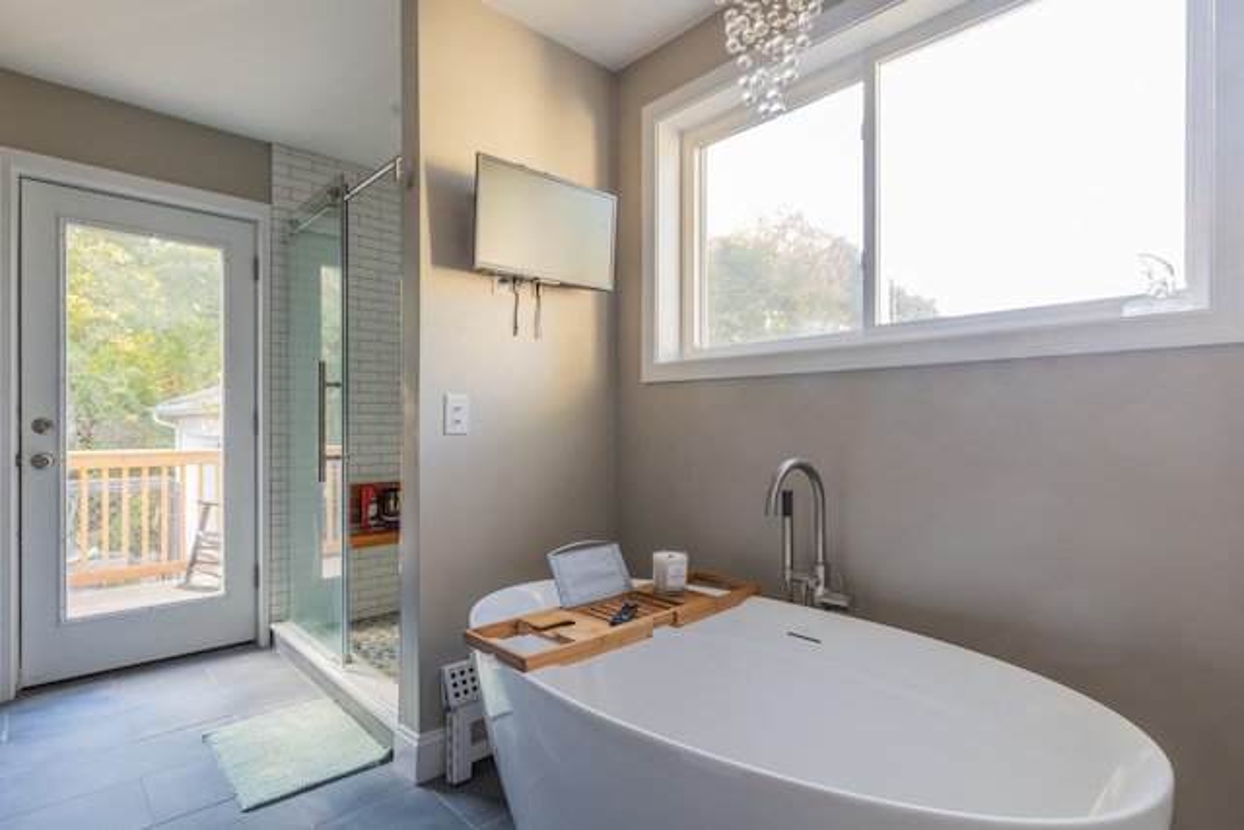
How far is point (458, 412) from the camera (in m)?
2.018
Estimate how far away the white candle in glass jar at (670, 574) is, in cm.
188.5
